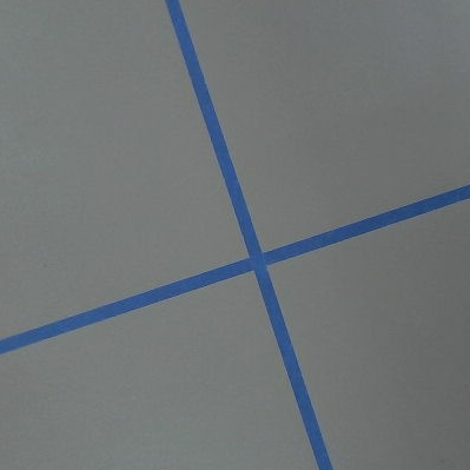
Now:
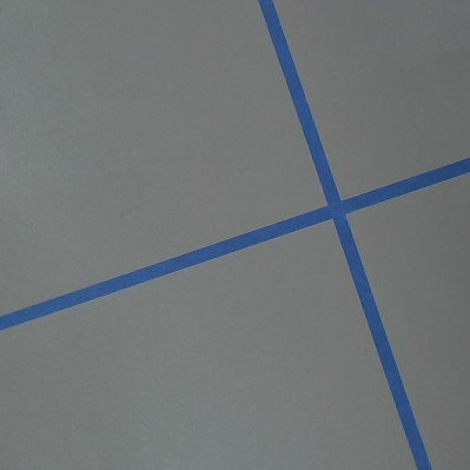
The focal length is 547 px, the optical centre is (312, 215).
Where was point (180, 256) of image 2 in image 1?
[104, 306]
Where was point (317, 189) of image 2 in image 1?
[239, 241]
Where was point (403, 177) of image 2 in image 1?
[321, 231]
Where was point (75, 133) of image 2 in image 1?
[1, 185]
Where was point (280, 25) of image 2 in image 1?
[205, 83]
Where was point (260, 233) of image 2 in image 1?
[183, 284]
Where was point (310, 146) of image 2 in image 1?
[232, 200]
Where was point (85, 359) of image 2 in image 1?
[7, 409]
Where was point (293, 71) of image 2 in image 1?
[217, 127]
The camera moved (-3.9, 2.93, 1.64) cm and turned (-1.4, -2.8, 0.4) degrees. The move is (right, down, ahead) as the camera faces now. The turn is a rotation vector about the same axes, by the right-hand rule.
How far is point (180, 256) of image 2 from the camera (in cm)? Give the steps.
In image 1: (104, 306)
Lens distortion: small
With the camera's turn undone = (104, 306) rotated by (1.4, 2.8, -0.4) degrees = (135, 292)
Shift in x = 135 - 180 = -45 px
Pixels from centre = 135 - 312 = -177 px
Depth = (focal length × move right - pixels from centre × move ahead) / shift = (547 × (-3.9) - (-177) × 1.64) / (-45) = (-2133.3 - (-290.28)) / (-45) = -1843.02 / (-45) = 41.0 cm
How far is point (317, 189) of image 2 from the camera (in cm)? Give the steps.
In image 1: (239, 241)
Lens distortion: small
With the camera's turn undone = (239, 241) rotated by (1.4, 2.8, -0.4) degrees = (266, 228)
Shift in x = 266 - 317 = -51 px
Pixels from centre = 266 - 312 = -46 px
Depth = (focal length × move right - pixels from centre × move ahead) / shift = (547 × (-3.9) - (-46) × 1.64) / (-51) = (-2133.3 - (-75.44)) / (-51) = -2057.86 / (-51) = 40.4 cm
